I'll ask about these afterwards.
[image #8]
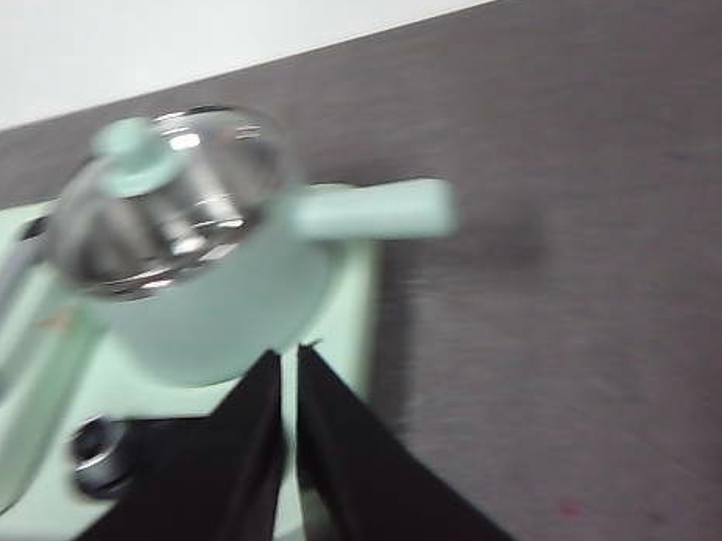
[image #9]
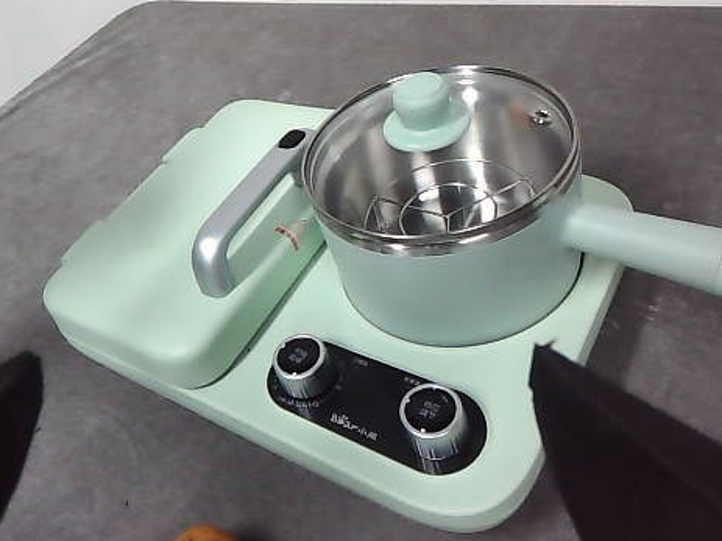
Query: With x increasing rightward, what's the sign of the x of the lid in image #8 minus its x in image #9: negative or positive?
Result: Negative.
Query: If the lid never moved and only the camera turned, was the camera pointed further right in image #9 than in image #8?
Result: No.
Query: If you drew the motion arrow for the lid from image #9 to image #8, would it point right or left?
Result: Left.
